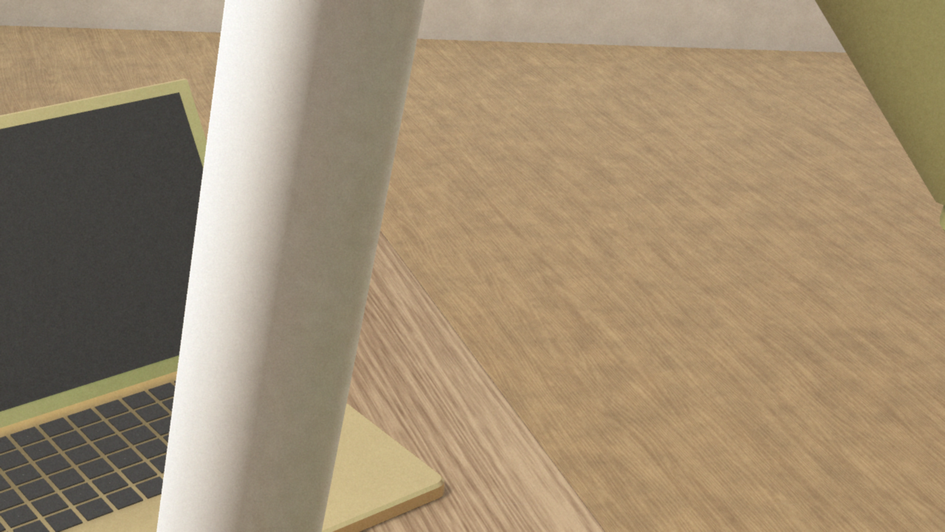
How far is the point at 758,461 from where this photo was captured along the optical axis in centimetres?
224.0

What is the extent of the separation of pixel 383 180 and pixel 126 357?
2.176ft

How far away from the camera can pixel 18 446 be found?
3.035 ft

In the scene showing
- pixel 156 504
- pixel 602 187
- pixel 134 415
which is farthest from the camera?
pixel 602 187

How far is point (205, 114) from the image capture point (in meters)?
3.48

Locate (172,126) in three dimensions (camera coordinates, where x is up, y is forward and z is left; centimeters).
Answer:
(9.7, 104.1, 20.9)

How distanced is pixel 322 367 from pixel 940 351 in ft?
7.68

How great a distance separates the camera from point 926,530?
2097 mm

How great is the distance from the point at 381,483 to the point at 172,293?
0.728 feet

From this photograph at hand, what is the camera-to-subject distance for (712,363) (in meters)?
2.50

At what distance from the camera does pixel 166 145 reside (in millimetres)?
1036

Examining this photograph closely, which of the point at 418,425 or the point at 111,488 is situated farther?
the point at 418,425

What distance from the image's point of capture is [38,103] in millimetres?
3510

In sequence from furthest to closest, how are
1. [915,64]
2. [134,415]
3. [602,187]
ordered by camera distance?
1. [602,187]
2. [134,415]
3. [915,64]

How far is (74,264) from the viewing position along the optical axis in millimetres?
987

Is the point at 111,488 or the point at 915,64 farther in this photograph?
the point at 111,488

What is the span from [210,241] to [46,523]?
1.767 ft

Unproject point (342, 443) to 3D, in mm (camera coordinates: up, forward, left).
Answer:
(-112, 939, 82)

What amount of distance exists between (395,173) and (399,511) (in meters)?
2.34

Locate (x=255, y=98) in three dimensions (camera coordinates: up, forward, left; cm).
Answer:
(3.9, 34.7, 5.0)

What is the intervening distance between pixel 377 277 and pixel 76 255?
10.47 inches

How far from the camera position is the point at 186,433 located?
1.301 ft
